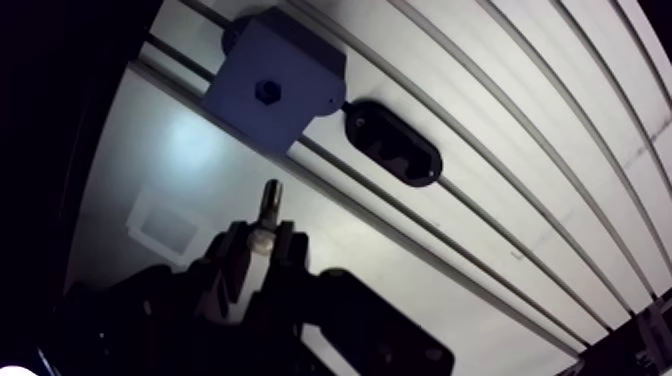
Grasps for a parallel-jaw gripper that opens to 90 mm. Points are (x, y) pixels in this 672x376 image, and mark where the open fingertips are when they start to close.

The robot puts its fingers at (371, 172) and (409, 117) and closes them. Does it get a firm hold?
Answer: Yes

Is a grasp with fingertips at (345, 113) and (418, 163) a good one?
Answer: No

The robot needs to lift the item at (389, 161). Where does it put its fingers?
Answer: [[363, 160], [433, 133]]

